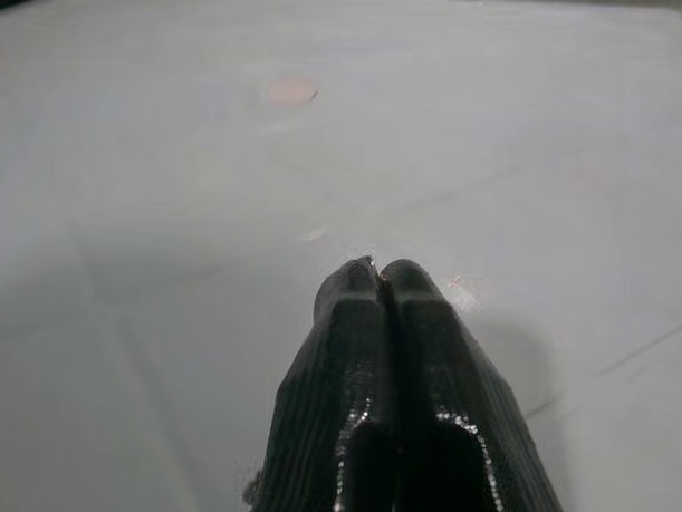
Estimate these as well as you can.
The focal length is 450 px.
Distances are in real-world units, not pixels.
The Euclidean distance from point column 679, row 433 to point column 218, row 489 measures 12.3 cm.
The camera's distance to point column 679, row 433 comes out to 12.3 cm.
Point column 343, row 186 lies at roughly 22.4 cm from the camera.
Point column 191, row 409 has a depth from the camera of 12.8 cm.
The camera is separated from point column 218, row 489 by 11.1 cm.
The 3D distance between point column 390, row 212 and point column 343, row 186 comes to 3.1 cm.
